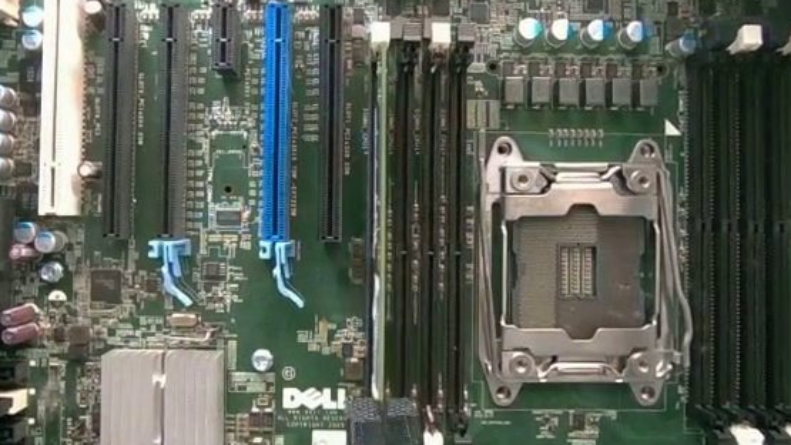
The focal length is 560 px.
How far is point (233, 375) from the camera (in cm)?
21.8
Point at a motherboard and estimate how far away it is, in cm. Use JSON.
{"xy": [399, 146], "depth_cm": 21.9}
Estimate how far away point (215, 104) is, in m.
0.22
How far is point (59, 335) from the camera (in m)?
0.22
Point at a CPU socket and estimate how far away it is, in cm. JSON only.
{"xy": [583, 303], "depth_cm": 21.6}
